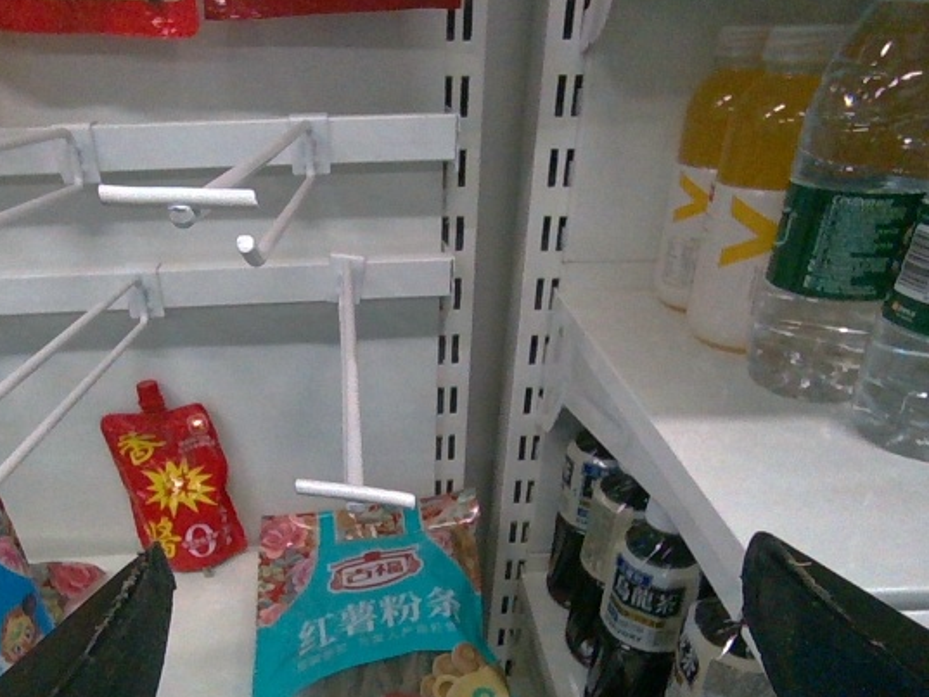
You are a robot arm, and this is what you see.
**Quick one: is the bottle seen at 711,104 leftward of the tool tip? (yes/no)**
no

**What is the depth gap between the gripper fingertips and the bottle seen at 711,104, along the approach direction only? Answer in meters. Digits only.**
0.402

